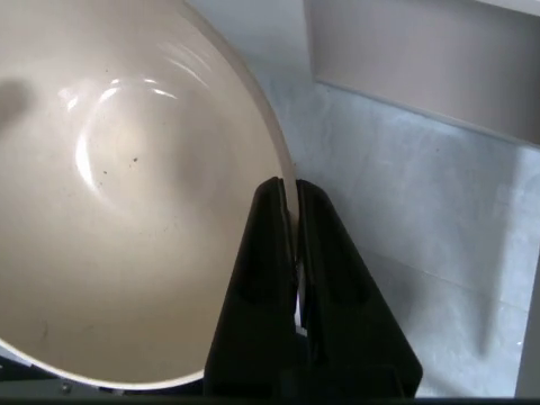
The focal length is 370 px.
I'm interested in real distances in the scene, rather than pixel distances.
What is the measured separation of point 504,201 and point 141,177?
0.675 metres

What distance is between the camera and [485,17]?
0.532 m

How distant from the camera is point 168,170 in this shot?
0.171 metres

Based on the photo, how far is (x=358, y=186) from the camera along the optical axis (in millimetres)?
696

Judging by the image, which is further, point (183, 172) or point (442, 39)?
point (442, 39)

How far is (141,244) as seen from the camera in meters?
0.175

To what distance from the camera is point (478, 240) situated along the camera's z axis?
658 millimetres

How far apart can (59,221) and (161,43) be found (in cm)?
9.5

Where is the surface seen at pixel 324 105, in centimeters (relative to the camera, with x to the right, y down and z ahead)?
(10.5, -18.8, 70.9)

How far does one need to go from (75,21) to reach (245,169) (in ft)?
0.282

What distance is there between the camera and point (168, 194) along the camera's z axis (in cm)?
17.4

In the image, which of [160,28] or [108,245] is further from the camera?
[108,245]

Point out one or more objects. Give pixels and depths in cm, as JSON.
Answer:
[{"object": "cream bowl", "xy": [97, 192], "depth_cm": 17.6}]

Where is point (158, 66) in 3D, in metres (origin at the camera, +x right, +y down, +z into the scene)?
(-0.046, -0.055, 0.149)

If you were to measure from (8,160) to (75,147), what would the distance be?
0.090 ft

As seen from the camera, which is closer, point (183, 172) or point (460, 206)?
point (183, 172)

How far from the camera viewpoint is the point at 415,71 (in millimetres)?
554

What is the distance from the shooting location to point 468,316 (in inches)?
25.84
